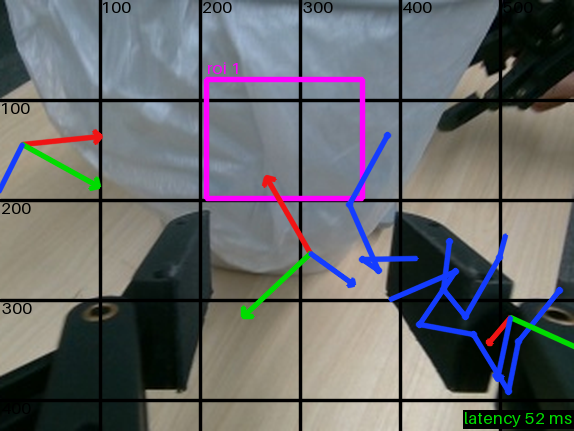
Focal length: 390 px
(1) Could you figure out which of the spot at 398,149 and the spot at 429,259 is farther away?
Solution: The spot at 398,149.
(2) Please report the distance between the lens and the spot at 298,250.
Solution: Approximately 0.217 m.
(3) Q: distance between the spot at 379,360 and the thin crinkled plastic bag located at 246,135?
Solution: Approximately 0.225 m.
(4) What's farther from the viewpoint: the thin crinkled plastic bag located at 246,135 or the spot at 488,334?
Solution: The thin crinkled plastic bag located at 246,135.
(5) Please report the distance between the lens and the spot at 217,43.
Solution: Approximately 0.139 m.
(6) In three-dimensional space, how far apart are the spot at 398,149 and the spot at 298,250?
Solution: Approximately 0.076 m.
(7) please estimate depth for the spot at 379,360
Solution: Approximately 0.309 m.
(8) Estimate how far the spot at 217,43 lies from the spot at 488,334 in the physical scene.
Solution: Approximately 0.123 m.
